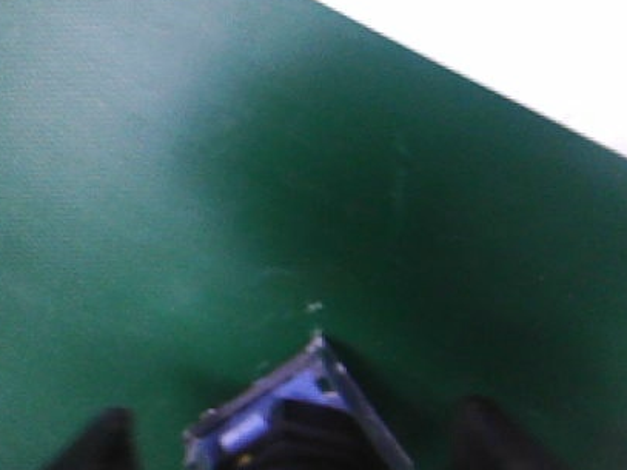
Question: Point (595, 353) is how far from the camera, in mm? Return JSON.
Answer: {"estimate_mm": 149}

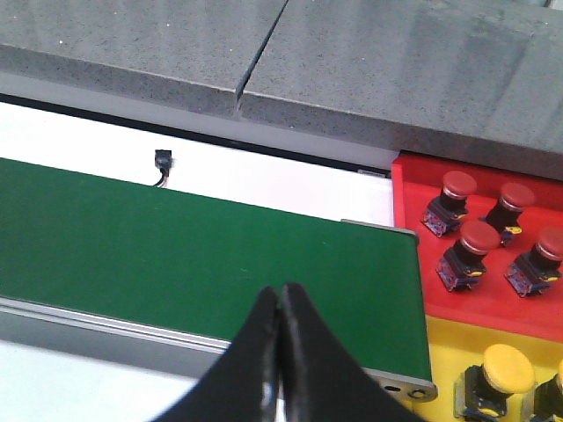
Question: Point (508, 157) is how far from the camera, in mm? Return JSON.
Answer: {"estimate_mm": 539}

